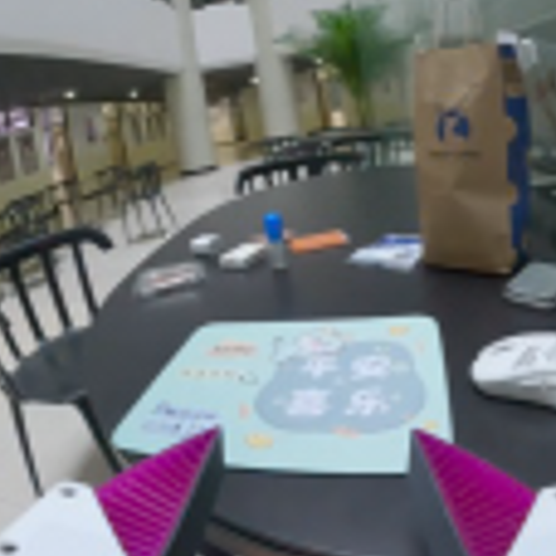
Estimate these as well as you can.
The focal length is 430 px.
Operator: What's the depth to the dark round table seen at (158, 324)?
Robot: 53.0cm.
Operator: Estimate the distance that separates pixel (329, 299) and the pale green mouse mat seen at (295, 387).
Robot: 17.7cm.
Operator: i need the depth for the pale green mouse mat seen at (295, 387)
Robot: 35.3cm.
Operator: Which is closest to the camera between the white computer mouse seen at (548, 373) and the brown cardboard box seen at (470, 158)?
Robot: The white computer mouse.
Operator: For this image, is pixel (329, 299) less than 96cm away from the camera? (Y/N)
Robot: Y.
Operator: Is pixel (465, 241) set back farther from the camera than pixel (397, 338)? (Y/N)
Robot: Y.
Operator: Which one is more distant from the lens: pixel (314, 548) or pixel (65, 426)?
Robot: Pixel (65, 426).
